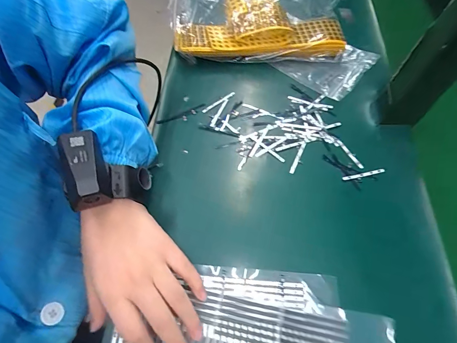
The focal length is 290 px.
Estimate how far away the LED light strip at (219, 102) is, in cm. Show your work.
Edge pixels: (202, 112), (235, 93)
True span: about 5.5 cm
Apparent span = sqrt((235 - 202)^2 + (112 - 93)^2) = 38 px
Depth = focal length * true span / apparent span = 290 * 5.5 / 38 = 42.0 cm
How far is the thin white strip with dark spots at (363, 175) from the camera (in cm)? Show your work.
Edge pixels: (342, 180), (385, 170)
True span: about 5.6 cm
Apparent span = sqrt((385 - 342)^2 + (180 - 170)^2) = 44 px
Depth = focal length * true span / apparent span = 290 * 5.6 / 44 = 36.9 cm
